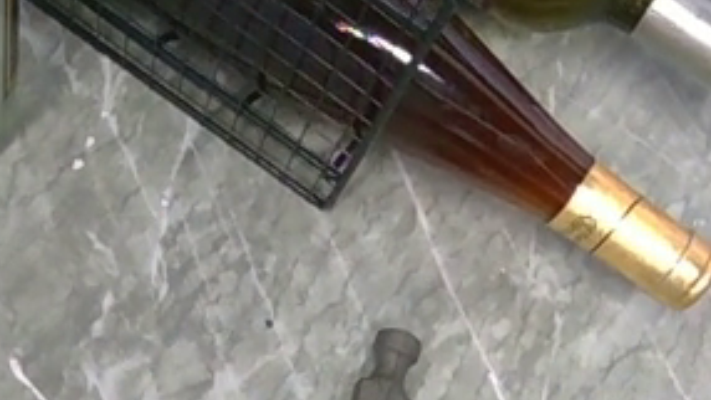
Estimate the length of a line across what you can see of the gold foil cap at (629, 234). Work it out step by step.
True span ≈ 6.2 cm
Endpoints: (574, 194), (706, 290)
Apparent span = sqrt((706 - 574)^2 + (290 - 194)^2) = 163 px
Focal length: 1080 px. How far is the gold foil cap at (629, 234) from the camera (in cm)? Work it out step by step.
Depth = focal length * true span / apparent span = 1080 * 6.2 / 163 = 41.1 cm
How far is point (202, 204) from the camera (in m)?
0.415
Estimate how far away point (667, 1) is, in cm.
41.7
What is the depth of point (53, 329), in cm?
38.5
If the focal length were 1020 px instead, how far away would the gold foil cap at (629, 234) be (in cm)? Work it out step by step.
Depth = focal length * true span / apparent span = 1020 * 6.2 / 163 = 38.8 cm
